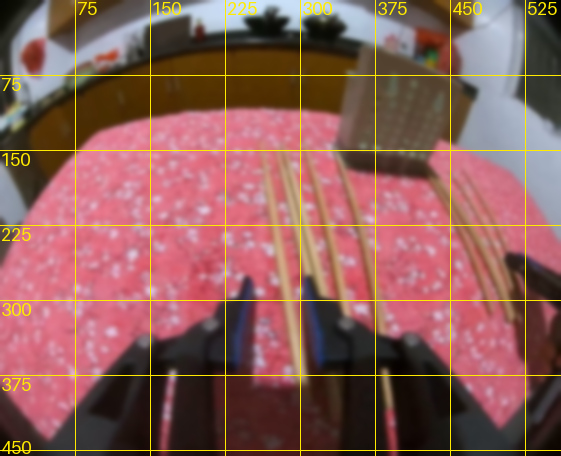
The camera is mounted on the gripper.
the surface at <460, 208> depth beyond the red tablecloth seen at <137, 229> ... 0.04 m
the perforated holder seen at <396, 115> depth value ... 0.18 m
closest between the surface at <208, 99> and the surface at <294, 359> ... The surface at <294, 359>
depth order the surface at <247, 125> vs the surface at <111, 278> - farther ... The surface at <247, 125>
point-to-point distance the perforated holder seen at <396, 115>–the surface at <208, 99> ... 1.28 m
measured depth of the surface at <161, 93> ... 1.02 m
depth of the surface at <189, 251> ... 0.15 m
